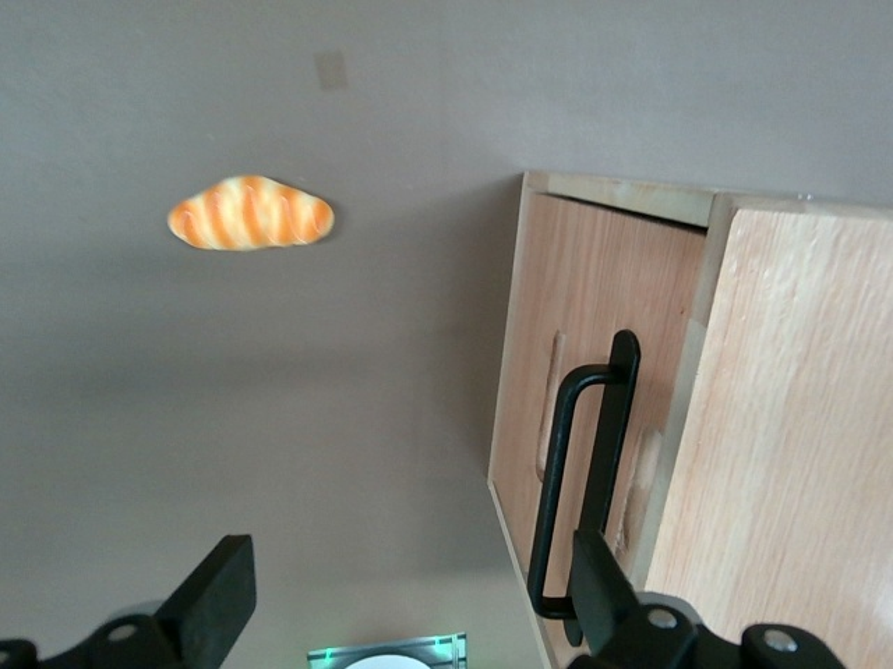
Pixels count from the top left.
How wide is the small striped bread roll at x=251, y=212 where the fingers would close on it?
Somewhere near 0.062 metres.
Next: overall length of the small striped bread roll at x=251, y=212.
I make the small striped bread roll at x=251, y=212 about 0.136 metres.
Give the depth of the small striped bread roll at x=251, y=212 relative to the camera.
Depth: 0.452 metres.
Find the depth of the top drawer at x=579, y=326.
Roughly 0.357 metres from the viewpoint.
